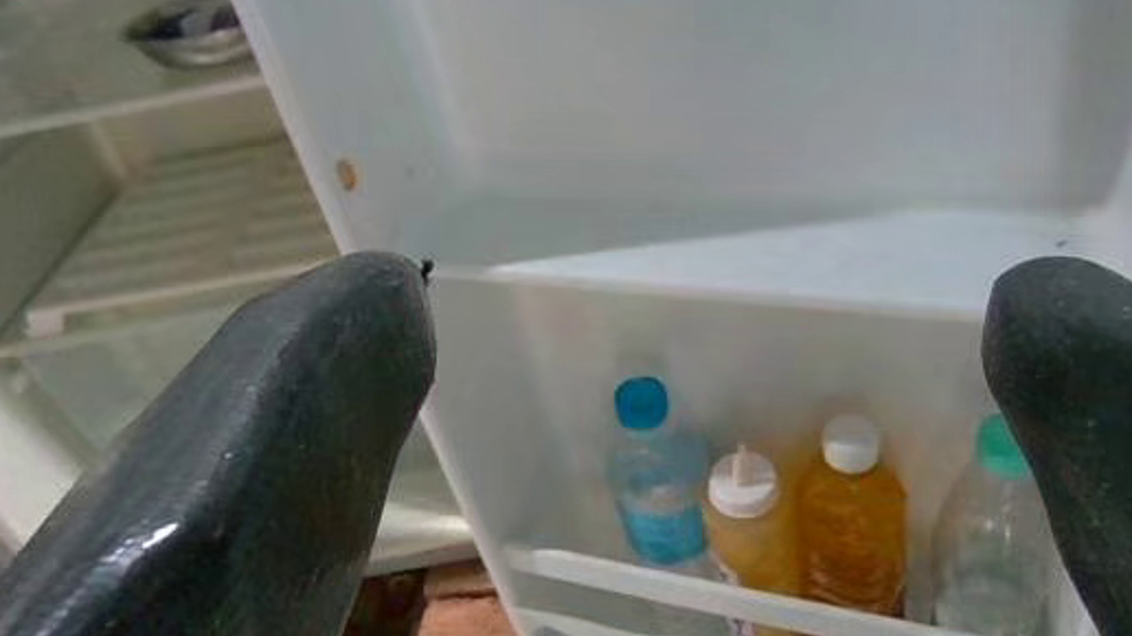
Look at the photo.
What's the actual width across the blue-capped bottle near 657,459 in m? 0.061 metres
